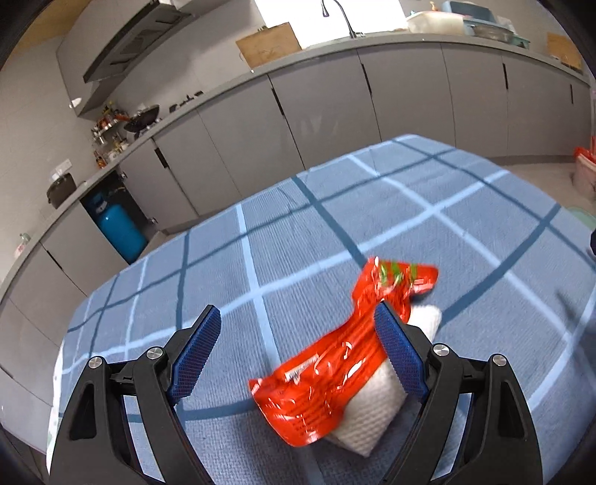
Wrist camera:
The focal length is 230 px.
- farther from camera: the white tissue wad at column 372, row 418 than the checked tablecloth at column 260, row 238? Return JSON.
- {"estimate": false}
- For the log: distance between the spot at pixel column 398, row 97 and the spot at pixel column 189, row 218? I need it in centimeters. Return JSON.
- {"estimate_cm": 150.7}
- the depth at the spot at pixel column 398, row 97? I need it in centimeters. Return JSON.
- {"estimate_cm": 83.7}
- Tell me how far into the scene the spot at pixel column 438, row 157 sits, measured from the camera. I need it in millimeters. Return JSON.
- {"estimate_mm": 296}
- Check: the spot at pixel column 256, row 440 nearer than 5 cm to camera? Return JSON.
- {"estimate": false}
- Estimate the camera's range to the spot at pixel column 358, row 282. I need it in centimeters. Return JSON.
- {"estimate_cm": 18.3}
